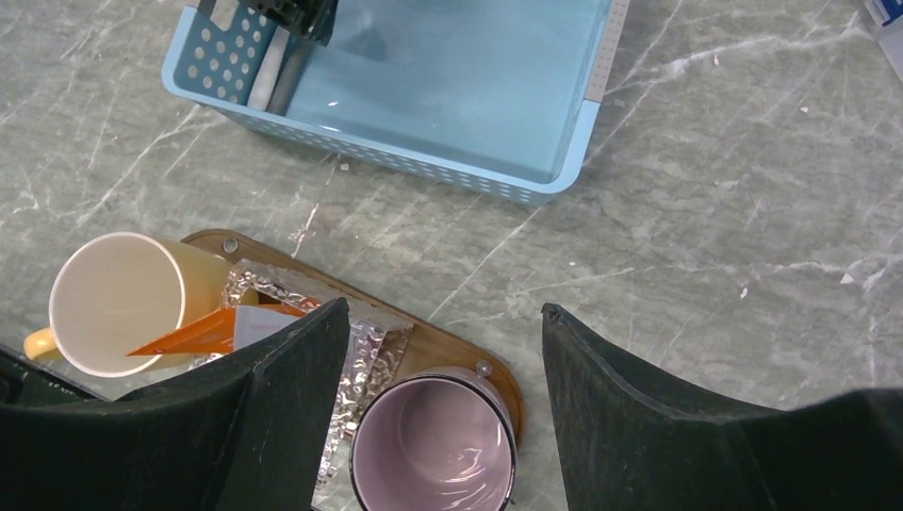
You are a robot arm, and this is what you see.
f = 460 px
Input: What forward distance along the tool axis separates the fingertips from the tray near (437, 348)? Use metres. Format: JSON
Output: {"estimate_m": 0.081}
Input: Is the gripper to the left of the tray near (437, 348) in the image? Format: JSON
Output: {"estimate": false}
